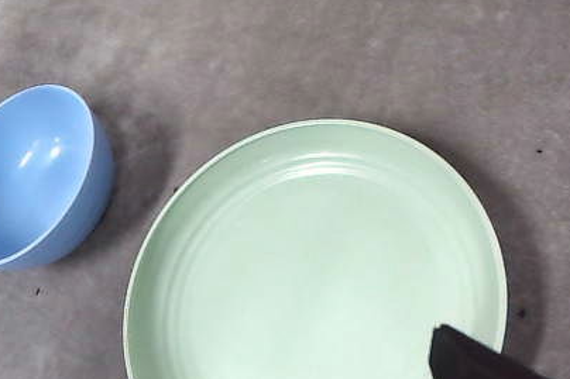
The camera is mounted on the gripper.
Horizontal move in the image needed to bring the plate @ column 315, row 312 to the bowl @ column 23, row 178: left.
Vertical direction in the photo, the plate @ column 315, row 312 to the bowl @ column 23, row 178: up.
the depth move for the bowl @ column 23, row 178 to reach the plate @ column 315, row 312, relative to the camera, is closer
